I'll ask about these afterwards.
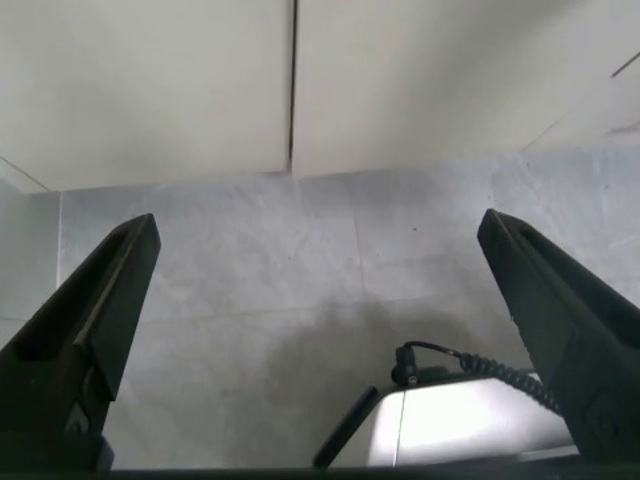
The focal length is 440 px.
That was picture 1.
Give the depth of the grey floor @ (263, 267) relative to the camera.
Its depth is about 78.2 cm.
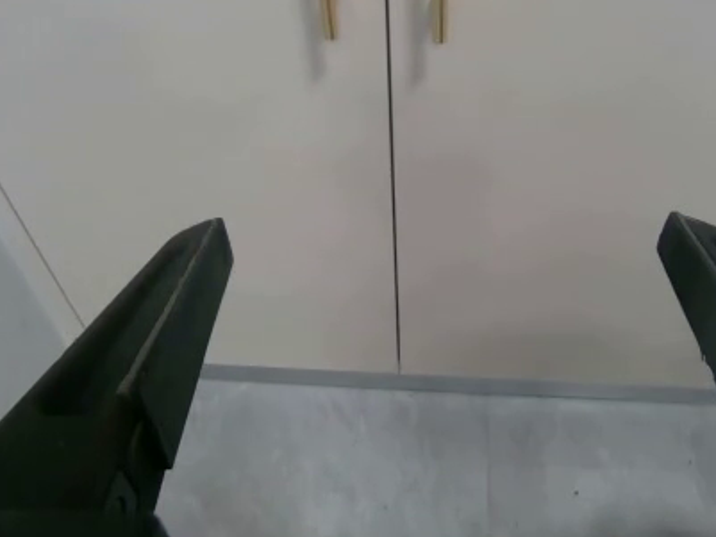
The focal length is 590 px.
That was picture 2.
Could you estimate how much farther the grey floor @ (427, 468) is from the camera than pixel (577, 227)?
About 21.2 cm further away.
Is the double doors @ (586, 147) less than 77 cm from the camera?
yes
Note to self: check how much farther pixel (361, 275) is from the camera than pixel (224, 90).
by 13.2 cm
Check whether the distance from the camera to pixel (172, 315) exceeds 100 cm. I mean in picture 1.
no
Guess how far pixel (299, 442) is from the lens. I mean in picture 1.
Looks like 70.9 cm.
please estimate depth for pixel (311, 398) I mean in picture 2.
It's roughly 84.3 cm from the lens.
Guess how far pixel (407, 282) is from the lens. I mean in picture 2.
62.0 cm, roughly.
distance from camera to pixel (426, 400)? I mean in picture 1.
51.9 cm.
